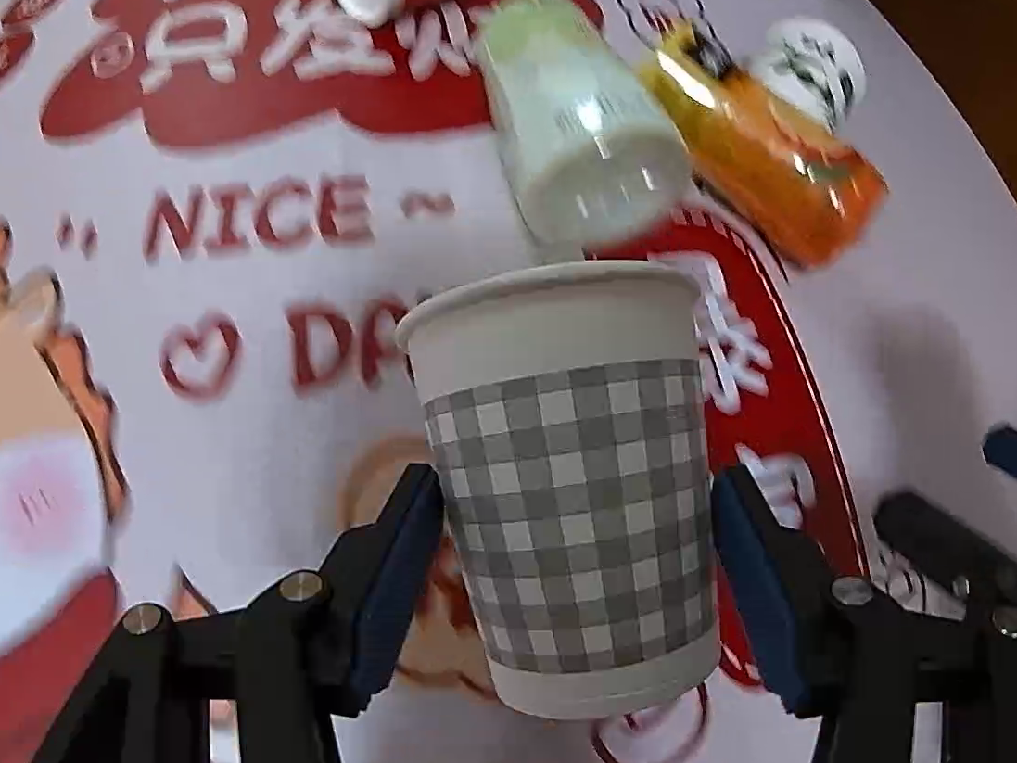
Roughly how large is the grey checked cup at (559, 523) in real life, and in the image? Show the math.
Actual span ≈ 4.9 cm
Edge pixels: (455, 540), (707, 501)
Span in the image = √((707 − 455)² + (540 − 501)²) = 255 px
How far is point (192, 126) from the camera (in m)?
0.197
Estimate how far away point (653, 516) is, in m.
0.097
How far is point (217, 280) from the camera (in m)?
0.175
